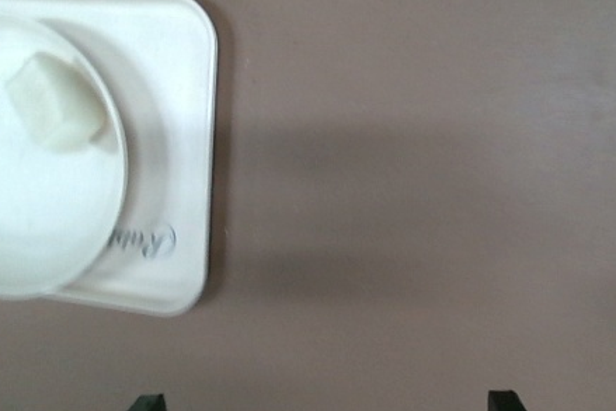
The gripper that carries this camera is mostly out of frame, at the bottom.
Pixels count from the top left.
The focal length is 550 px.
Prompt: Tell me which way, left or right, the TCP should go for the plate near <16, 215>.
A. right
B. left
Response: B

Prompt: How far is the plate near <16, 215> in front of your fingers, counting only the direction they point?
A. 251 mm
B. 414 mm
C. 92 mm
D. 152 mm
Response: A

